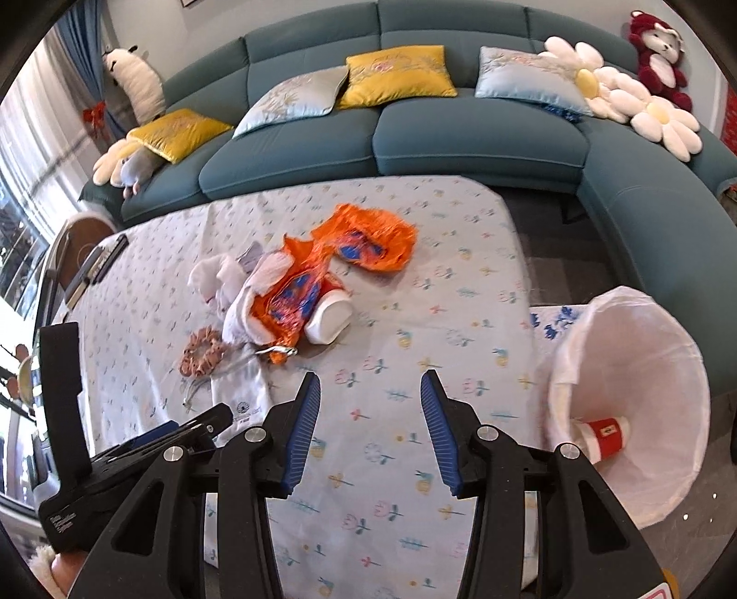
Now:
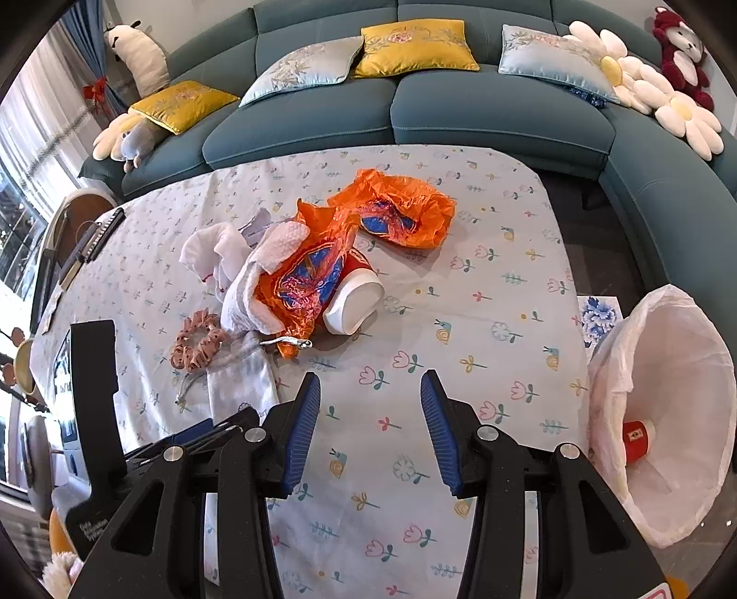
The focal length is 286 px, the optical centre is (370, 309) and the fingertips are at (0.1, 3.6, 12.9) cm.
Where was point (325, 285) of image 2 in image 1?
[306, 304]
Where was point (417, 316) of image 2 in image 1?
[383, 327]
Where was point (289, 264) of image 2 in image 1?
[278, 288]
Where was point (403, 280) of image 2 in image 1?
[372, 298]
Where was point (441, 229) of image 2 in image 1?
[404, 254]
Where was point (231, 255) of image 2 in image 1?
[230, 281]
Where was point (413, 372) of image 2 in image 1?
[379, 373]
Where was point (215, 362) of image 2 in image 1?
[218, 370]
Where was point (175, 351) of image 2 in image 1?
[183, 361]
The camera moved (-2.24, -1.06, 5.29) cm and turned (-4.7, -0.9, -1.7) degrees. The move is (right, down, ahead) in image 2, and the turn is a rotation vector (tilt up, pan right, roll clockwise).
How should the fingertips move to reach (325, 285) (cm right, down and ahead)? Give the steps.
Match in image 1: (306, 304)
Lens distortion: too large to triangulate
Depth ≈ 21.1 cm
Right of the camera = (x − centre x) × depth / focal length = (325 − 370) × 21.1 / 286 = -3.3 cm
Down from the camera = (y − centre y) × depth / focal length = (285 − 309) × 21.1 / 286 = -1.8 cm
Offset = (right, down, depth) − fingertips = (-3.3, -1.8, 21.1) − (0.1, 3.6, 12.9) = (-3.4, -5.4, 8.2) cm
Between the fingers? no
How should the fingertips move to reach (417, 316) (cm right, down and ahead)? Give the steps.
Match in image 1: (383, 327)
Lens distortion: small
Corrected for the turn = (383, 327) rotated by (4.7, 0.9, 1.7) degrees = (387, 304)
Shift in x = 387 − 417 = -30 px
Pixels from centre = 387 − 370 = 17 px
Depth = (focal length × move right − pixels from centre × move ahead) / shift = (286 × (-2.24) − 17 × 5.29) / (-30) = (-640.64 − 89.93) / (-30) = -730.57 / (-30) = 24.4 cm
Right of the camera = (x − centre x) × depth / focal length = (417 − 370) × 24.4 / 286 = 4.0 cm
Down from the camera = (y − centre y) × depth / focal length = (316 − 309) × 24.4 / 286 = 0.6 cm
Offset = (right, down, depth) − fingertips = (4.0, 0.6, 24.4) − (0.1, 3.6, 12.9) = (3.9, -3.0, 11.5) cm
Between the fingers? no
